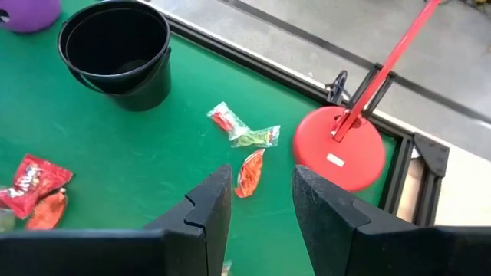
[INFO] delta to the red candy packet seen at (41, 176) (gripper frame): 30 cm to the left, 12 cm down, 21 cm forward
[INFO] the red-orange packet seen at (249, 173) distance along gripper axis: 23 cm
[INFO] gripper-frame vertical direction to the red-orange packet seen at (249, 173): down
